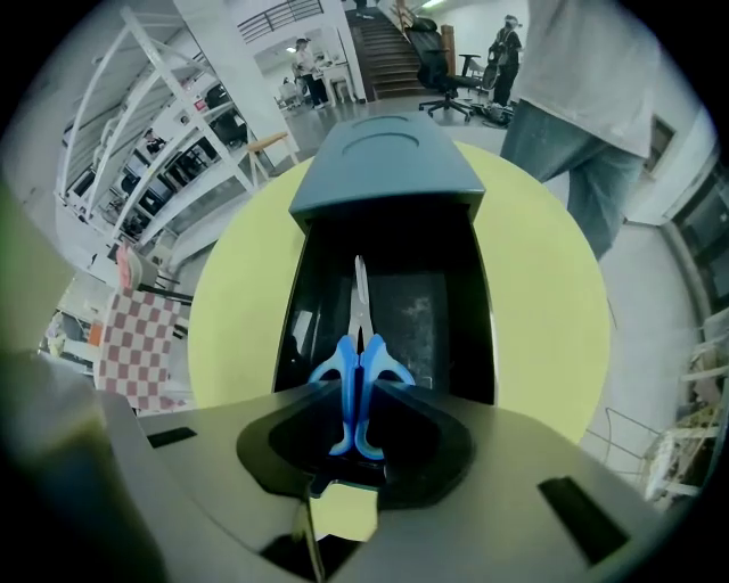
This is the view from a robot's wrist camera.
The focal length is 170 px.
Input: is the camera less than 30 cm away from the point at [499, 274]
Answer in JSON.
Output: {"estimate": true}
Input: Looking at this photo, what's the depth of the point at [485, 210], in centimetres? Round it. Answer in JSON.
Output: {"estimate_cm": 18}
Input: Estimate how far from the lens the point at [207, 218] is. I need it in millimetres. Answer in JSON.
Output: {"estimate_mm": 1047}
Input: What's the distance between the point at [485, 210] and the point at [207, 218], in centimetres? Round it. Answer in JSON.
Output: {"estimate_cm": 173}
